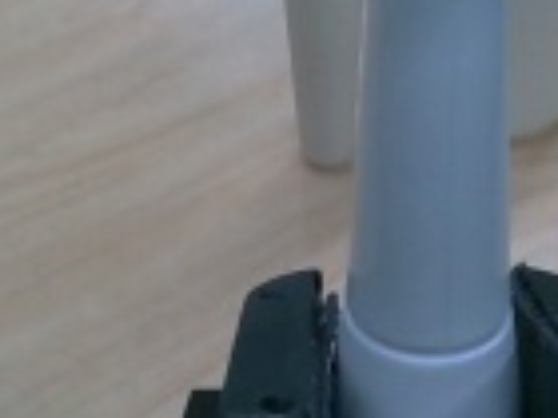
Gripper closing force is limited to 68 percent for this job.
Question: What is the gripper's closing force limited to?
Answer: 68 percent

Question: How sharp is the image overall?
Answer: It is rather soft and blurry, with little fine detail.

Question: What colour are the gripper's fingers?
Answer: Black or very dark grey

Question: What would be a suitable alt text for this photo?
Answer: A smooth, tapered object sits between a gripper's fingers above a wood-grain surface.

Question: What's the additional depth of the spot at pixel <237, 141> compared with the spot at pixel <396, 376>? (Unit: m) Round it. Digits only.
Answer: 0.20

